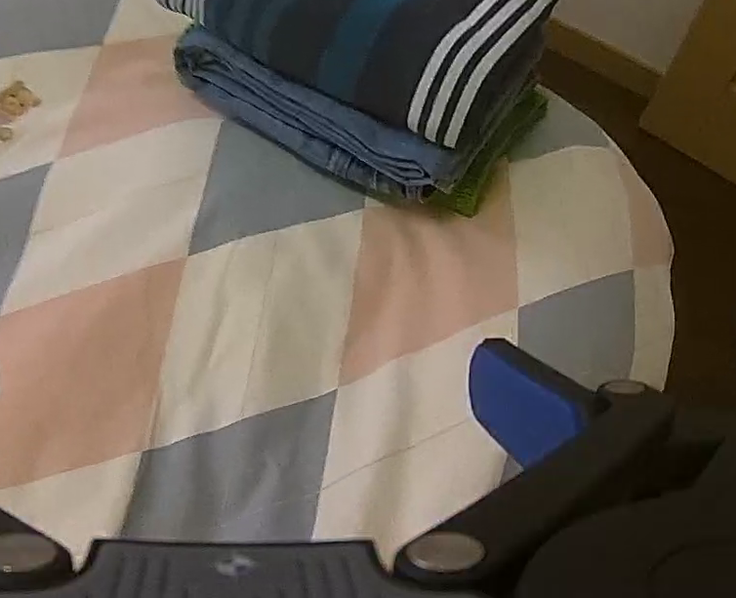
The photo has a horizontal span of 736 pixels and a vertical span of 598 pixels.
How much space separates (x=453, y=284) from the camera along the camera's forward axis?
528 mm

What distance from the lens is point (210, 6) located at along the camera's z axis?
1.601 feet

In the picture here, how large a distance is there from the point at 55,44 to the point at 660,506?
61.5cm

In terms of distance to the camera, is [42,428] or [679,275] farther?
[679,275]

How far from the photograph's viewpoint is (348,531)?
0.429 m

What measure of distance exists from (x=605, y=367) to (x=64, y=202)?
1.375 ft

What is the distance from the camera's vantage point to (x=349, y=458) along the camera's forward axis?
1.500 ft

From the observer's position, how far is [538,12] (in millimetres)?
513

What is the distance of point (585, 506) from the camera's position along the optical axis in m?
0.079

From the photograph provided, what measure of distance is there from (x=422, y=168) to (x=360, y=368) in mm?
142

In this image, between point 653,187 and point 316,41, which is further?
point 653,187

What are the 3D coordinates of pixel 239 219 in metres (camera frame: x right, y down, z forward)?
(-0.093, -0.058, 0.519)

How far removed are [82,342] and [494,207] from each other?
0.328 metres

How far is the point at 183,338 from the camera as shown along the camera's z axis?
47.2 cm

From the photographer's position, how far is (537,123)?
24.98 inches

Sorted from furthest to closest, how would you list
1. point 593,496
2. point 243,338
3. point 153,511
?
point 243,338 → point 153,511 → point 593,496

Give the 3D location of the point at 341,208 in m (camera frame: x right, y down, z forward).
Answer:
(-0.020, -0.068, 0.545)

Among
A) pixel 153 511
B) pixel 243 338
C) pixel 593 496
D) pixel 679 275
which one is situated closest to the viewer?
pixel 593 496

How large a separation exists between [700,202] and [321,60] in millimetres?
1129

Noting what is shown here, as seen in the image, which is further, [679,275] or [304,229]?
[679,275]

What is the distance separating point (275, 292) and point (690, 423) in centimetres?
42.2

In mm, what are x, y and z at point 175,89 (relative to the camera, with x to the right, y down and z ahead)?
(-158, -172, 566)

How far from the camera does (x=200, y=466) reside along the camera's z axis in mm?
434
